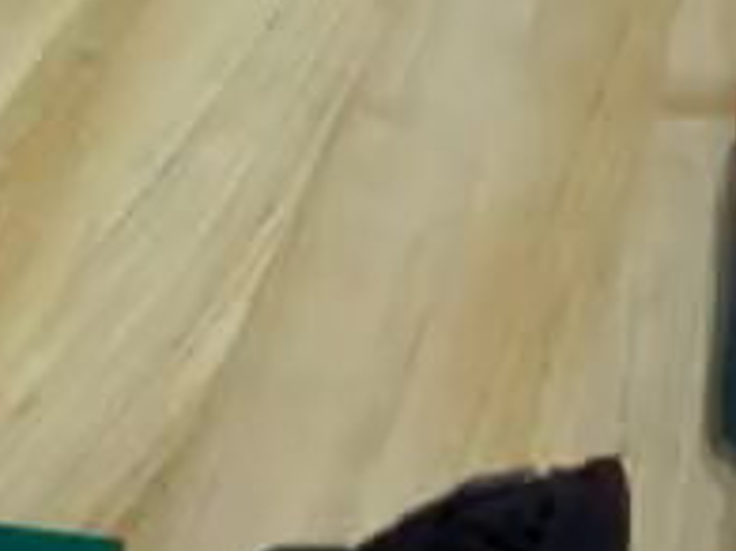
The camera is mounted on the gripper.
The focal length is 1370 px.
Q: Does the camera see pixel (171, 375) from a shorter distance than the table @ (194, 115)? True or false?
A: true
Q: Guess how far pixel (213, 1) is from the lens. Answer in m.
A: I'd say 0.46 meters.
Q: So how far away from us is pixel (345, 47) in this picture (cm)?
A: 45 centimeters or so.
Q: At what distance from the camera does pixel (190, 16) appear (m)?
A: It's about 0.46 meters away.
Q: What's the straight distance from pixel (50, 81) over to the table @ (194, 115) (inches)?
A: That's roughly 2 inches.
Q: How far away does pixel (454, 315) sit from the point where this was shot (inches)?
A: Looks like 14 inches.
